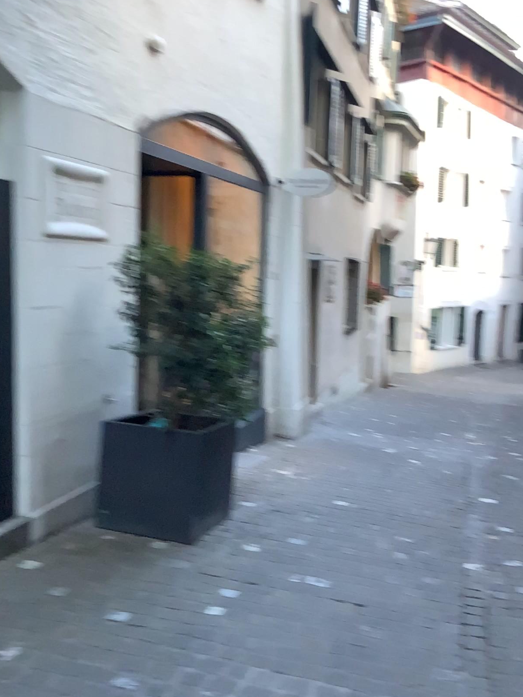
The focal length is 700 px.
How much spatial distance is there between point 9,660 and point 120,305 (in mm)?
2060

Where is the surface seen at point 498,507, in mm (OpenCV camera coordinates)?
(1704, 1143, 4983)

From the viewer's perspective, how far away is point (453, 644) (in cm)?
284

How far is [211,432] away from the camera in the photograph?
3.95 m

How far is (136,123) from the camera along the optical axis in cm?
419

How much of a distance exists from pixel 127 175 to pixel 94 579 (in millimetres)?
2311

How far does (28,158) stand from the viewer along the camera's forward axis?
343cm

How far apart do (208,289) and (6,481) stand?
146 centimetres

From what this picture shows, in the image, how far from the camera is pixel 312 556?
12.3 feet

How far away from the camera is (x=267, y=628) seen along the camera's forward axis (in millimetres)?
2858

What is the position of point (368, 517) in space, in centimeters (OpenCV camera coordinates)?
(70, 111, 457)

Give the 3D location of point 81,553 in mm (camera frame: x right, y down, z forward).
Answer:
(-901, 1023, 3526)

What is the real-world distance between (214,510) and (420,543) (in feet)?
4.01

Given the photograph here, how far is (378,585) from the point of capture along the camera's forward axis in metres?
3.40

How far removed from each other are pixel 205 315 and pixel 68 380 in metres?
0.86

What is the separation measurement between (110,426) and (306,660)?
182cm

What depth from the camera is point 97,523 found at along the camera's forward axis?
3.91m

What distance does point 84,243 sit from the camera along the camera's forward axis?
152 inches
